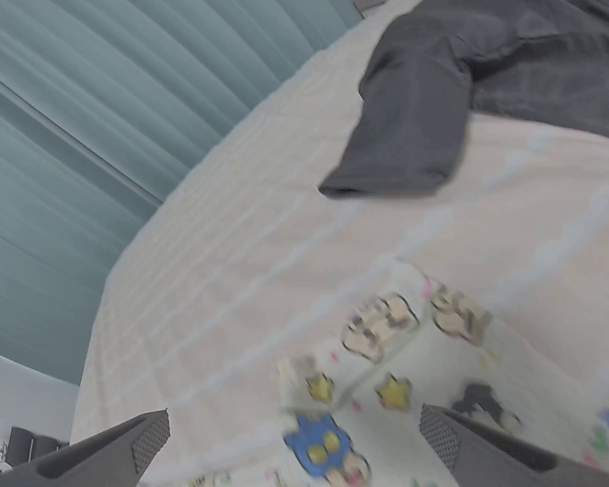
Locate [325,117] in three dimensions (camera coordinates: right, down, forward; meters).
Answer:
(0.037, -0.214, 0.443)

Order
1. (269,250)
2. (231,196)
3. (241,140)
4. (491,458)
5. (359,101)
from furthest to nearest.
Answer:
(241,140) > (231,196) > (359,101) > (269,250) > (491,458)

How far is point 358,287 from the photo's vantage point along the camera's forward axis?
0.677 ft

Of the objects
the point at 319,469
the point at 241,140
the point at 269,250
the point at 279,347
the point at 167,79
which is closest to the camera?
the point at 319,469

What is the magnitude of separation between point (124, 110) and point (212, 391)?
116.6 centimetres

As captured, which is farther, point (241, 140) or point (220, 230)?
point (241, 140)

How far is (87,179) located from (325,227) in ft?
4.048

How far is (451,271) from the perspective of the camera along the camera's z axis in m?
0.168

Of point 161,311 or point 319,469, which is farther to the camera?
point 161,311

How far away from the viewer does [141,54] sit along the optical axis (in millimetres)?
835

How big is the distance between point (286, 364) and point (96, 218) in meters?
1.347

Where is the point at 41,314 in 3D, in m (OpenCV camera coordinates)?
(-1.576, 0.370, 1.133)

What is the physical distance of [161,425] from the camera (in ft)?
0.240

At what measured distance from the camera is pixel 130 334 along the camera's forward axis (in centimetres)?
45.3

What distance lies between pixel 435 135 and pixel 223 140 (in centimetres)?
79.8

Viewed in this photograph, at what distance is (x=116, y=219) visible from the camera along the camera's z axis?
44.01 inches

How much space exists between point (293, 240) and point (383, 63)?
23.8 centimetres

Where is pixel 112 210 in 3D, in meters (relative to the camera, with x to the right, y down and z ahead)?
(-0.895, -0.181, 1.086)

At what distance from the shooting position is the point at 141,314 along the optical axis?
18.49 inches

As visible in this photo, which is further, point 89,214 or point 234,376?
point 89,214

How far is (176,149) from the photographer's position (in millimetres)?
1080

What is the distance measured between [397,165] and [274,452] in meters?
0.245

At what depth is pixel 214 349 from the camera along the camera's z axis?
0.880 ft
